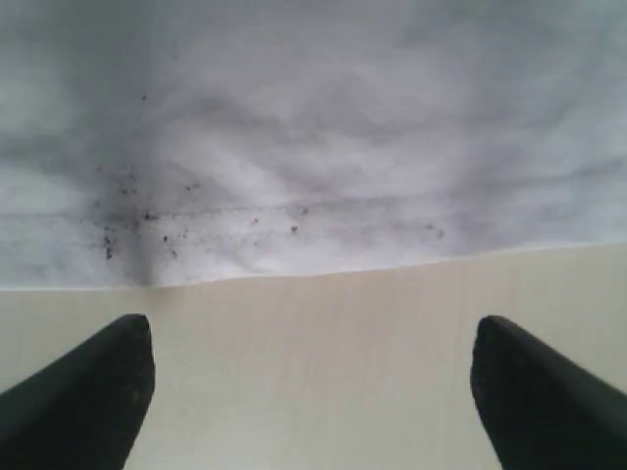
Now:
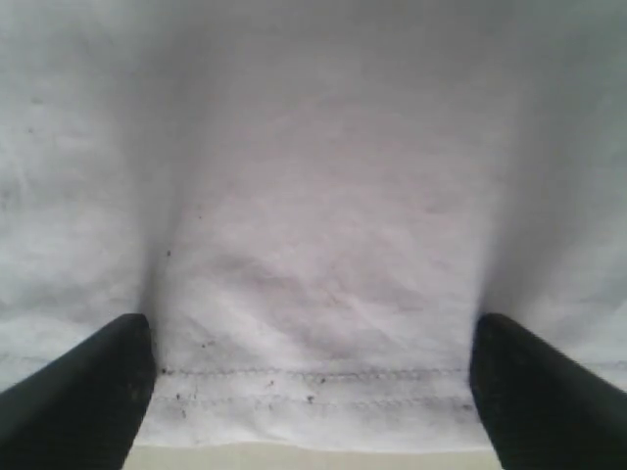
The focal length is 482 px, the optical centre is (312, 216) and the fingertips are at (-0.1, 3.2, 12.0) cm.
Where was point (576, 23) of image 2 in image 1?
out of view
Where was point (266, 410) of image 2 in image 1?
[252, 247]
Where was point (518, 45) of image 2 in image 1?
out of view
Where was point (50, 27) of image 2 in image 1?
out of view
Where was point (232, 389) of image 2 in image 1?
[220, 227]
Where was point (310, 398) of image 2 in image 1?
[293, 228]
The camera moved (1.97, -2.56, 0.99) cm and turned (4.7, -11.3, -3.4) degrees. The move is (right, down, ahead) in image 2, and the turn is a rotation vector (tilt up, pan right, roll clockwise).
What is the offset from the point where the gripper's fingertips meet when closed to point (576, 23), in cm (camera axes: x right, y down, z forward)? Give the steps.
Same point in image 1: out of view, so can't triangulate
Estimated depth ≈ 10.1 cm
Right of the camera = (x - centre x) * depth / focal length = (576 - 312) * 10.1 / 482 = 5.5 cm
Down from the camera = (y - centre y) * depth / focal length = (23 - 216) * 10.1 / 482 = -4.0 cm
Offset = (right, down, depth) - fingertips = (5.5, -4.0, 10.1) - (-0.1, 3.2, 12.0) = (5.6, -7.2, -1.9) cm
Between the fingers? no
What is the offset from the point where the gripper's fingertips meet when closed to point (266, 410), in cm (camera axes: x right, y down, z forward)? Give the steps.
Same point in image 1: (252, 247)
Lens distortion: small
Corrected for the turn = (252, 247) rotated by (-4.7, 11.3, 3.4) degrees = (344, 286)
Parallax in y = 286 - 410 = -124 px
Pixels from centre = 286 - 216 = 70 px
Depth = (focal length * move down - pixels from centre * move ahead) / parallax = (482 * (-2.56) - 70 * 0.99) / (-124) = (-1233.92 - 69.3) / (-124) = -1303.22 / (-124) = 10.5 cm
Right of the camera = (x - centre x) * depth / focal length = (266 - 312) * 10.5 / 482 = -1.0 cm
Down from the camera = (y - centre y) * depth / focal length = (410 - 216) * 10.5 / 482 = 4.2 cm
Offset = (right, down, depth) - fingertips = (-1.0, 4.2, 10.5) - (-0.1, 3.2, 12.0) = (-0.9, 1.0, -1.5) cm
Between the fingers? yes
